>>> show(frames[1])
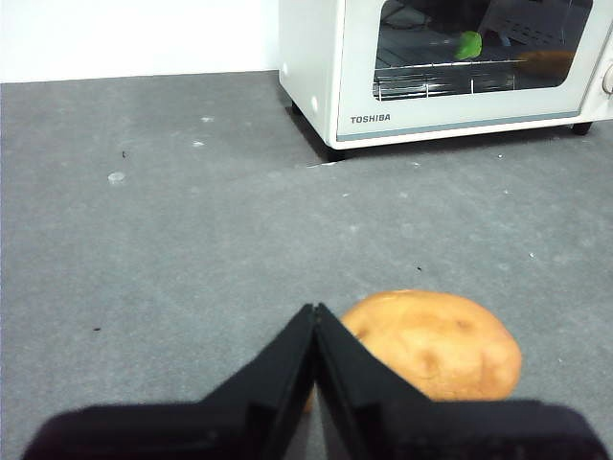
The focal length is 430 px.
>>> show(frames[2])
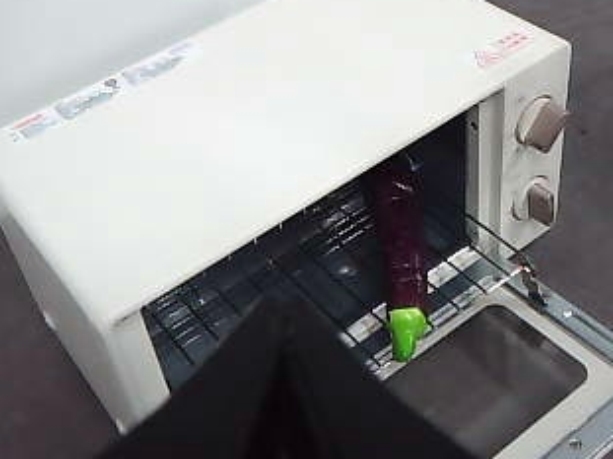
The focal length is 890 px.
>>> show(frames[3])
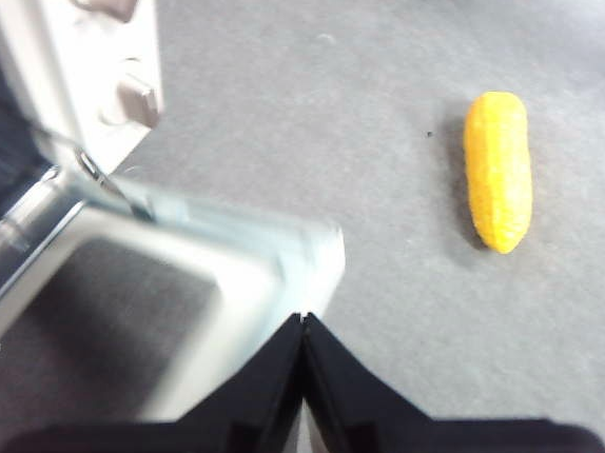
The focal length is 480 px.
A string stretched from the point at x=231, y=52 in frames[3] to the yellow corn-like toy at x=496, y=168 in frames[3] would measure 226 mm.
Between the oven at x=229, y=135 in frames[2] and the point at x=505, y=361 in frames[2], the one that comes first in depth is the oven at x=229, y=135 in frames[2].
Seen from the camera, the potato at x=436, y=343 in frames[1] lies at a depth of 191 mm.
